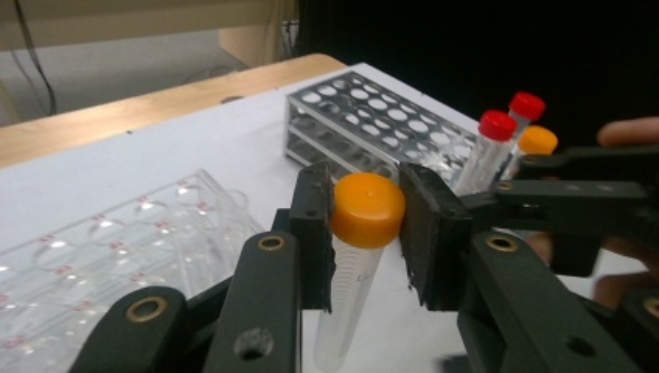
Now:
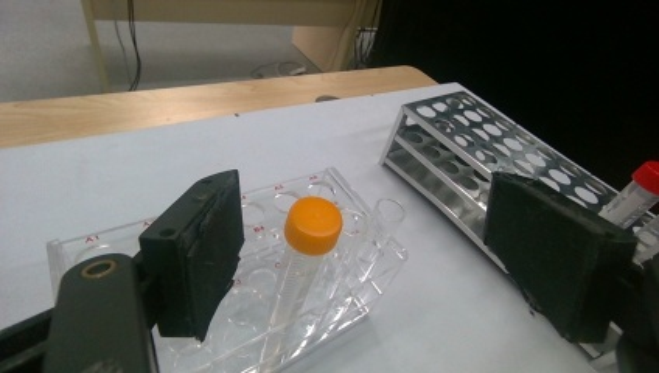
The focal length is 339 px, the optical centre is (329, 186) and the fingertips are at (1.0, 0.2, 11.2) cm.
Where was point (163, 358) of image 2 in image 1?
out of view
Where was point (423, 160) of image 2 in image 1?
[318, 146]
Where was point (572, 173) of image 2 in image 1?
[453, 131]
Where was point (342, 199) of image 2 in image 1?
[211, 200]
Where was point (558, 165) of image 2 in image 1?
[440, 126]
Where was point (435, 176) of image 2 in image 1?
[331, 158]
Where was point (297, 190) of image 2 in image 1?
[163, 199]
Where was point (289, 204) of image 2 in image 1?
[154, 214]
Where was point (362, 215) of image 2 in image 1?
[232, 211]
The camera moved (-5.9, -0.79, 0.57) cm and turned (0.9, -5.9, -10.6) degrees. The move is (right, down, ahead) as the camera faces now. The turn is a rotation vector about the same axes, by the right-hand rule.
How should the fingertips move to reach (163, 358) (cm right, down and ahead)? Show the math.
Match in image 1: out of view, so can't triangulate
Depth: about 11.9 cm
Right of the camera = (x - centre x) * depth / focal length = (163 - 329) * 11.9 / 339 = -5.8 cm
Down from the camera = (y - centre y) * depth / focal length = (358 - 186) * 11.9 / 339 = 6.0 cm
From the fingertips = (right, down, depth) - fingertips = (-5.8, 6.0, 11.9) - (1.0, 0.2, 11.2) = (-6.8, 5.8, 0.7) cm
Between the fingers? no
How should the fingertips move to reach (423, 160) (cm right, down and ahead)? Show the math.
Match in image 1: (318, 146)
Lens distortion: small
Corrected for the turn = (318, 146) rotated by (-0.9, 5.9, 10.6) degrees = (360, 153)
Disparity in x = 360 - 423 = -63 px
Pixels from centre = 360 - 329 = 31 px
Depth = (focal length * move right - pixels from centre * move ahead) / disparity = (339 * (-5.9) - 31 * 0.57) / (-63) = (-2000.1 - 17.67) / (-63) = -2017.77 / (-63) = 32.0 cm
Right of the camera = (x - centre x) * depth / focal length = (423 - 329) * 32.0 / 339 = 8.9 cm
Down from the camera = (y - centre y) * depth / focal length = (160 - 186) * 32.0 / 339 = -2.5 cm
From the fingertips = (right, down, depth) - fingertips = (8.9, -2.5, 32.0) - (1.0, 0.2, 11.2) = (7.9, -2.7, 20.8) cm
Between the fingers? no
